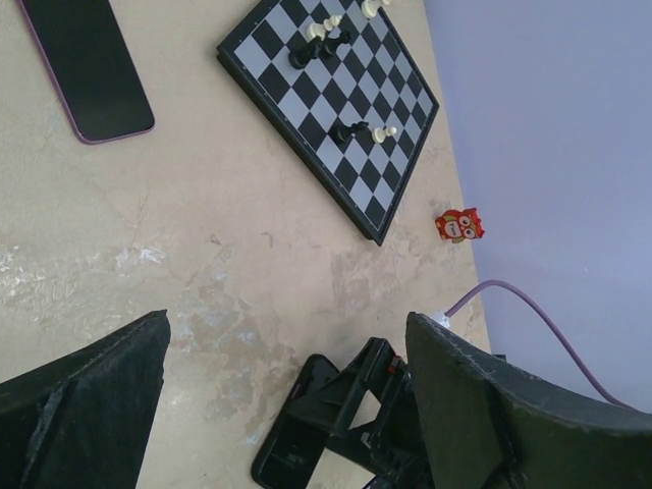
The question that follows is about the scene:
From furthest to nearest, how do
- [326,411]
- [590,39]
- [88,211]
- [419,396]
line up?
[590,39]
[326,411]
[88,211]
[419,396]

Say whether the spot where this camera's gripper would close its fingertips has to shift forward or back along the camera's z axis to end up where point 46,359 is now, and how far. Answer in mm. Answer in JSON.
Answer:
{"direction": "forward", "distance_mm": 169}

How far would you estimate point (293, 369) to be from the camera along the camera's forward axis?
1.602 feet

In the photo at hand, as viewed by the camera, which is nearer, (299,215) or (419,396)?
(419,396)

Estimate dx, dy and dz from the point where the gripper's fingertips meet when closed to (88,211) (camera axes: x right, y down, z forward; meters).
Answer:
(-0.181, -0.053, 0.201)

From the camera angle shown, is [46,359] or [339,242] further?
[339,242]

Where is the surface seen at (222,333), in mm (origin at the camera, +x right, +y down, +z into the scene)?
(-102, 88, 428)

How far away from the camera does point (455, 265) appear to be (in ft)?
2.568

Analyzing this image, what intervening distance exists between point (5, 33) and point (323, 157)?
32.3 centimetres

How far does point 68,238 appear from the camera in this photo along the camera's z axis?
337 mm

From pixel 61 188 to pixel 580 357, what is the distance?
813 mm

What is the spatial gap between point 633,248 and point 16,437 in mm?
812

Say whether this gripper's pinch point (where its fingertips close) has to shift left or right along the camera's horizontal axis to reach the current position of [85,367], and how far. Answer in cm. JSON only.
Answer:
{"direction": "left", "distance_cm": 3.9}

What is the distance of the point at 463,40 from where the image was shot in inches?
31.32

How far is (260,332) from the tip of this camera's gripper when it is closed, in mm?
325

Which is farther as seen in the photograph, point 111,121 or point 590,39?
point 590,39

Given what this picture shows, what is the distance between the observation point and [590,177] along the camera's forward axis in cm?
70.8

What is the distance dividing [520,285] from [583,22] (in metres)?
0.435

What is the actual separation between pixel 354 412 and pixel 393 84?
474mm

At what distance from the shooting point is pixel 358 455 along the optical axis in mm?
466

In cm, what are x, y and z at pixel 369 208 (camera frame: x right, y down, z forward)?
(5.7, -4.8, 58.6)

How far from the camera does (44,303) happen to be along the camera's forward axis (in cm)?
32.0

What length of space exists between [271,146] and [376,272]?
23.1cm

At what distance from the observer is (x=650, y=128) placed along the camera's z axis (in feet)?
2.125

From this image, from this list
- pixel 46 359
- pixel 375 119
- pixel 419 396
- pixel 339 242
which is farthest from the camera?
pixel 375 119

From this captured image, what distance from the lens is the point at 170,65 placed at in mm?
418

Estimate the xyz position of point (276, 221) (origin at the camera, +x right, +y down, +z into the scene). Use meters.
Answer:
(-0.056, -0.026, 0.493)
